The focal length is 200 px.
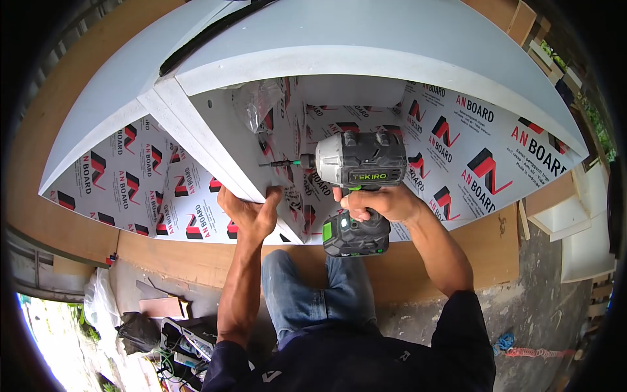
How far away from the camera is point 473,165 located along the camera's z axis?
41.3 cm

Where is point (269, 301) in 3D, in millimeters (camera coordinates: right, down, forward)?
(-145, 305, 591)

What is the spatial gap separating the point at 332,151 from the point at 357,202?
76 mm

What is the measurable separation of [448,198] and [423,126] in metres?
0.32

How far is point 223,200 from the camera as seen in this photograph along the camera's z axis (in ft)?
0.86

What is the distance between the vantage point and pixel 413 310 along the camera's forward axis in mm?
757

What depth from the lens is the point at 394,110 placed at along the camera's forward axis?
918 millimetres

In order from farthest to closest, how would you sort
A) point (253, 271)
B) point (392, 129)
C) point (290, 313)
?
1. point (392, 129)
2. point (290, 313)
3. point (253, 271)

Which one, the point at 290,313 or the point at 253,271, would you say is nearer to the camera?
the point at 253,271

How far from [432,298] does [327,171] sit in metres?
0.89

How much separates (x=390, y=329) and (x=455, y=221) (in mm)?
552

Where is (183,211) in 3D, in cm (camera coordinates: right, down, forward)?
(-63.1, 2.1, 82.5)

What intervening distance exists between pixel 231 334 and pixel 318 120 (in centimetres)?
92.3

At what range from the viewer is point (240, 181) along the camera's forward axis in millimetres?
212

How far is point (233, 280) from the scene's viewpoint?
324 mm

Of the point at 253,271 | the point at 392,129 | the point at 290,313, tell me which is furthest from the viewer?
the point at 392,129

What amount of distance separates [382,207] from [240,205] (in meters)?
0.19

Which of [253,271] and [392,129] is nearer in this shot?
[253,271]

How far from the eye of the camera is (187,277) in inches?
31.36

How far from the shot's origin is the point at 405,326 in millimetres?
731

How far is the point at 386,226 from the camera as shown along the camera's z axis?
0.32 meters

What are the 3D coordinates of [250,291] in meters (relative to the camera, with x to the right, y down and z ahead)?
(-0.118, 0.155, 0.335)
